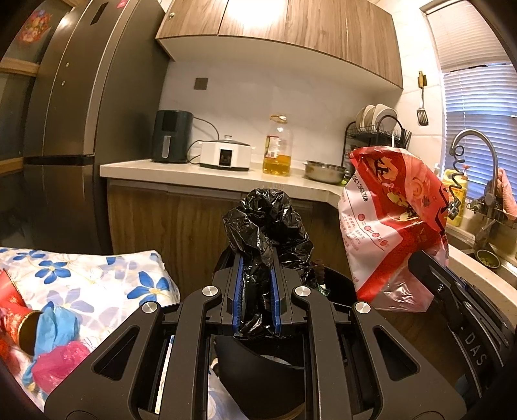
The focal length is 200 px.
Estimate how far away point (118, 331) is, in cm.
4.8
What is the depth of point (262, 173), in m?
1.03
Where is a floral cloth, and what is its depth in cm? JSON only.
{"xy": [97, 275], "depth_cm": 28.4}
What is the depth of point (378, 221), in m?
0.13
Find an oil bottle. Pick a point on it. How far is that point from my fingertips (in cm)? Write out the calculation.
Where the fingertips would meet: at (255, 257), depth: about 13.1 cm
Oil bottle: at (277, 149), depth: about 102.4 cm
Forward = object depth - fingertip depth = 102.4 - 13.1 = 89.3 cm
Right of the fingertips: about 11.3 cm
Down from the fingertips: about -33.9 cm
Straight-line distance = sqrt(forward^2 + right^2 + down^2) = sqrt(89.3^2 + 11.3^2 + (-33.9)^2) = 96.2 cm
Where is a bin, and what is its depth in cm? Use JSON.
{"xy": [336, 275], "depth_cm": 30.6}
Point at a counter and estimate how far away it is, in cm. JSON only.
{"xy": [194, 174], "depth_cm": 69.4}
